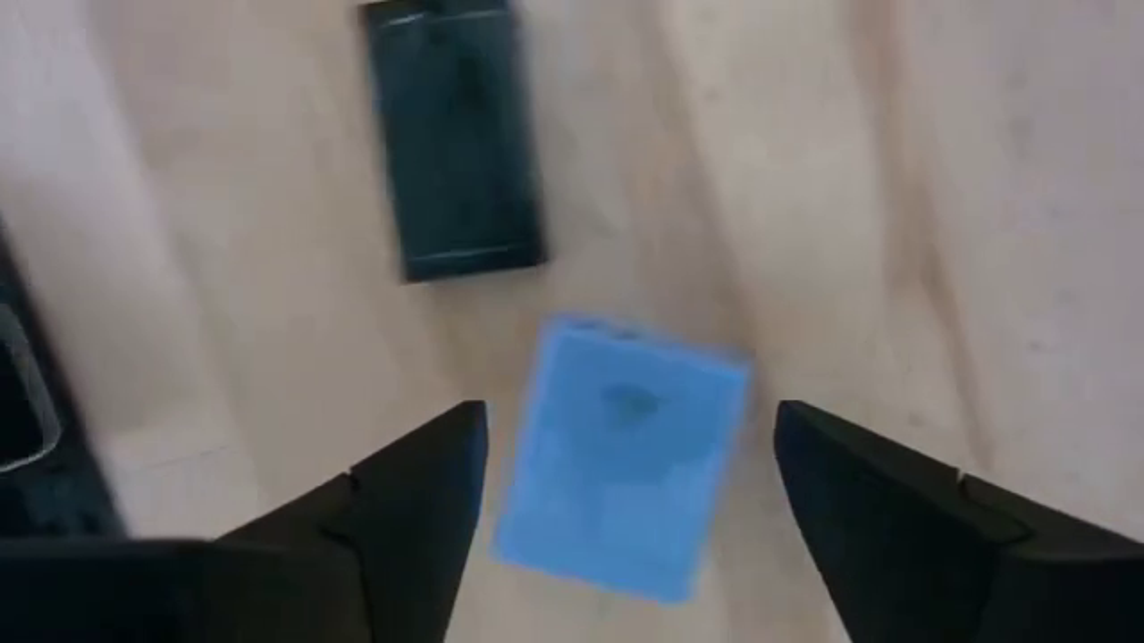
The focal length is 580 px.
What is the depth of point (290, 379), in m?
0.145
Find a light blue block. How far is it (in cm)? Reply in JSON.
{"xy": [617, 454], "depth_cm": 11.3}
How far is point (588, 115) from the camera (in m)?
0.132
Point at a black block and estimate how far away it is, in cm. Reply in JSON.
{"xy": [454, 159], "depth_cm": 11.9}
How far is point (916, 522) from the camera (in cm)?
6.8
